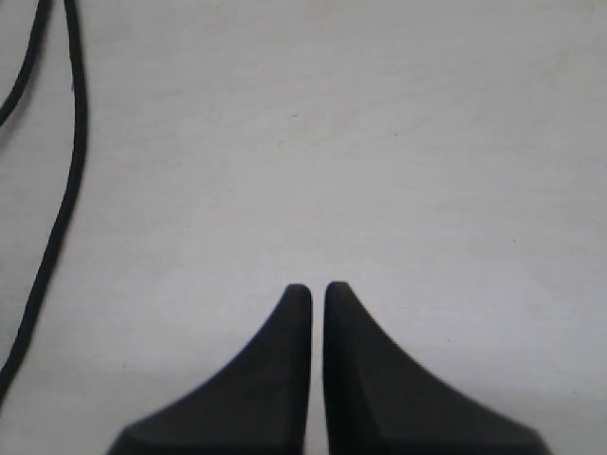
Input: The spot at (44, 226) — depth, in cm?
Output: The camera is separated from the spot at (44, 226) by 27.1cm.
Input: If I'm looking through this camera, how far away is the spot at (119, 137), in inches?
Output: Seen from the camera, the spot at (119, 137) lies at a depth of 11.1in.
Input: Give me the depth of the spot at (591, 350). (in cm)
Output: The spot at (591, 350) has a depth from the camera of 21.5cm.
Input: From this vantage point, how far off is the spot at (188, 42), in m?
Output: The estimated depth of the spot at (188, 42) from the camera is 0.298m.
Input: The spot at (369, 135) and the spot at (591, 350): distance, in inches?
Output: The Euclidean distance from the spot at (369, 135) to the spot at (591, 350) measures 5.9in.
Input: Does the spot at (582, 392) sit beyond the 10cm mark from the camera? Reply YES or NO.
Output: YES.
